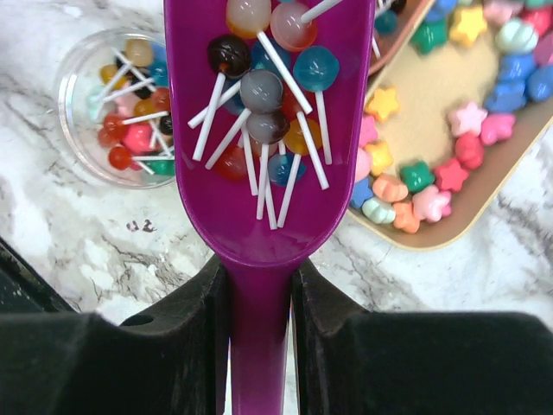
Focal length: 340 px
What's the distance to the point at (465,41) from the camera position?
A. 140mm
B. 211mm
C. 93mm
B

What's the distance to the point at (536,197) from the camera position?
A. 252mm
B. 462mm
A

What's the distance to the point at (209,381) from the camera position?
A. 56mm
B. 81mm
B

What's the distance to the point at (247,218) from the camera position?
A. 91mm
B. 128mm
B

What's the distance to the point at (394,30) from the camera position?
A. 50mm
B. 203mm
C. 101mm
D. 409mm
B

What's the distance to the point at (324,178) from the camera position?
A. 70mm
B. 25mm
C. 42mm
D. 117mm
D

